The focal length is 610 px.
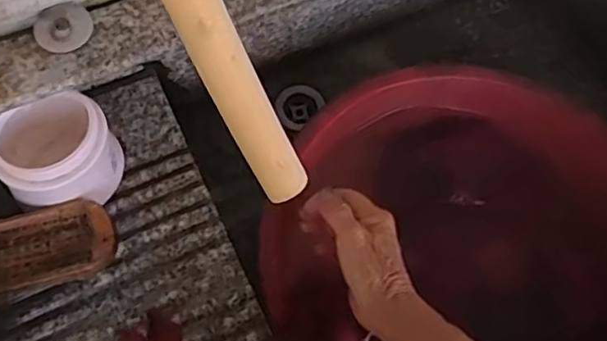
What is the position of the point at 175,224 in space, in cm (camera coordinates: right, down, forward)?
(-11.2, 4.6, 52.7)

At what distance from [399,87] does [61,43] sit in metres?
0.324

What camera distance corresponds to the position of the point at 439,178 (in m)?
0.630

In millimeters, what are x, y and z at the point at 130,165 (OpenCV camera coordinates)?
(-160, -5, 551)

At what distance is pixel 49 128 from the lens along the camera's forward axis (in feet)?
1.746

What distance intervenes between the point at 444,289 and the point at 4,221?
42.1 cm

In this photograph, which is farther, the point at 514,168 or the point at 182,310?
the point at 514,168

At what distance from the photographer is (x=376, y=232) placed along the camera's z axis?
0.478 m

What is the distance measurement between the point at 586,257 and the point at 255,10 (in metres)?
0.376

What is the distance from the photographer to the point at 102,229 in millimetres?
488

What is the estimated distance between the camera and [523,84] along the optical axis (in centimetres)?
60.0

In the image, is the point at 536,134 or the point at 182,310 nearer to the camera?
the point at 182,310

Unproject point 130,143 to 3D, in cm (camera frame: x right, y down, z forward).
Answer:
(-16.4, -2.5, 56.2)

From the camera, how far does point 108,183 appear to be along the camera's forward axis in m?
0.521

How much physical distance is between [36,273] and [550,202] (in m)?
0.460

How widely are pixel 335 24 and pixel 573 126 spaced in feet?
0.885

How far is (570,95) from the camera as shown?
2.647 feet

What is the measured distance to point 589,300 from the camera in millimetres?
587

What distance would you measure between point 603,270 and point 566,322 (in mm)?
58

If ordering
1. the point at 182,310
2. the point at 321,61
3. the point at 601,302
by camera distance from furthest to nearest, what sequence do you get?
the point at 321,61, the point at 601,302, the point at 182,310

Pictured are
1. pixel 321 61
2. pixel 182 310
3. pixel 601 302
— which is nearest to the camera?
pixel 182 310

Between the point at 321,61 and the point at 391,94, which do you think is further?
the point at 321,61

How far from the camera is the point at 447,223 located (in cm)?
63.3
